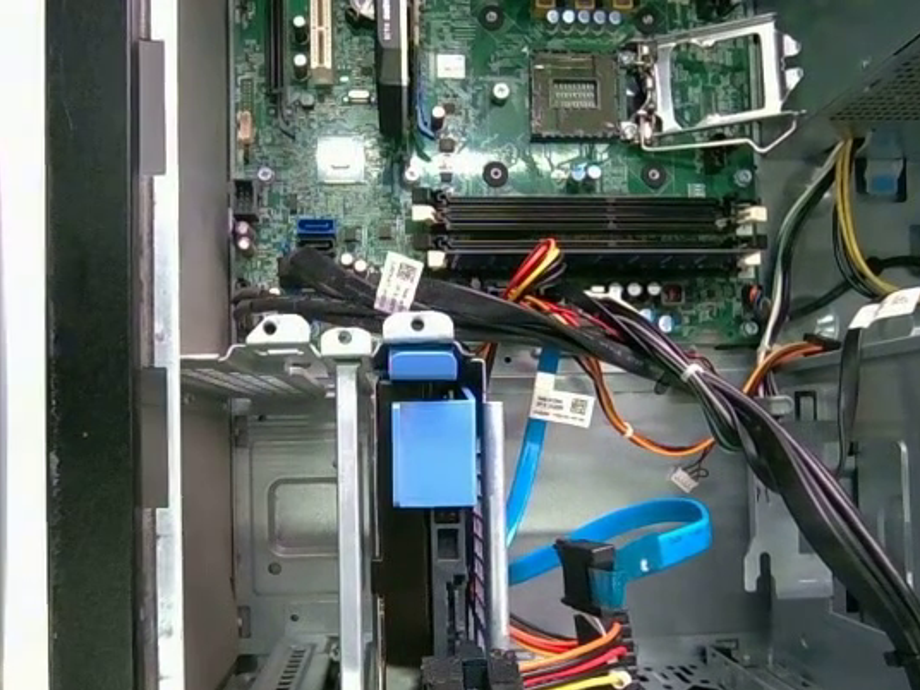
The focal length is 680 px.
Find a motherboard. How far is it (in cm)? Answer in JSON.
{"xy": [443, 133], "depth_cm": 31.3}
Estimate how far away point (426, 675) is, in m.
0.147
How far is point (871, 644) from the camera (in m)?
0.255
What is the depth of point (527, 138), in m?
0.315
